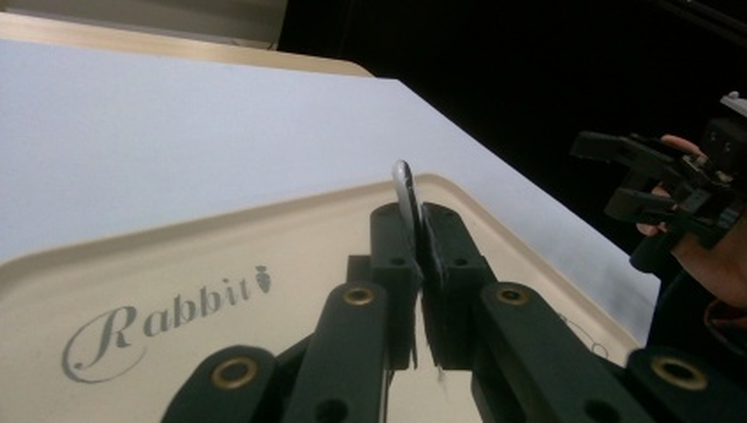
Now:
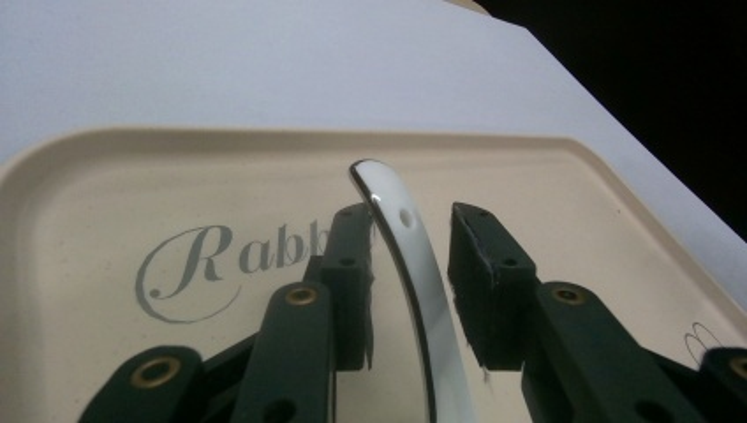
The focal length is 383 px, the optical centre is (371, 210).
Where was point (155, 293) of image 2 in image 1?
[78, 365]
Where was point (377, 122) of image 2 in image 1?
[256, 196]
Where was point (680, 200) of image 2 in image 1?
[537, 200]
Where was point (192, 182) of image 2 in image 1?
[100, 279]
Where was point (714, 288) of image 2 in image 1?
[550, 268]
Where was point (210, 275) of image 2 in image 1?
[121, 344]
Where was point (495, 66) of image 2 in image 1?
[366, 121]
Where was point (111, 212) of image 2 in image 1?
[36, 315]
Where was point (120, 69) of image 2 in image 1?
[28, 202]
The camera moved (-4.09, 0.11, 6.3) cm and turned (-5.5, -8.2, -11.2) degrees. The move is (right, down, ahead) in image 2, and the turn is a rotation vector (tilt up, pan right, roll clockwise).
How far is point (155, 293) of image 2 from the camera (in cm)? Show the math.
Same point in image 1: (78, 365)
Lens distortion: small
With the camera's turn undone = (78, 365) rotated by (5.5, 8.2, 11.2) degrees = (145, 265)
Parallax in y = 265 - 293 = -28 px
Pixels from centre = 265 - 210 = 55 px
Depth = (focal length * move down - pixels from centre * move ahead) / parallax = (383 * 0.11 - 55 * 6.3) / (-28) = (42.13 - 346.5) / (-28) = -304.37 / (-28) = 10.9 cm
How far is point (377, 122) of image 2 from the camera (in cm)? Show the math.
Same point in image 1: (256, 196)
Lens distortion: small
With the camera's turn undone = (256, 196) rotated by (5.5, 8.2, 11.2) degrees = (321, 144)
Parallax in x = 321 - 377 = -56 px
Pixels from centre = 321 - 371 = -50 px
Depth = (focal length * move right - pixels from centre * move ahead) / parallax = (383 * (-4.09) - (-50) * 6.3) / (-56) = (-1566.47 - (-315)) / (-56) = -1251.47 / (-56) = 22.3 cm
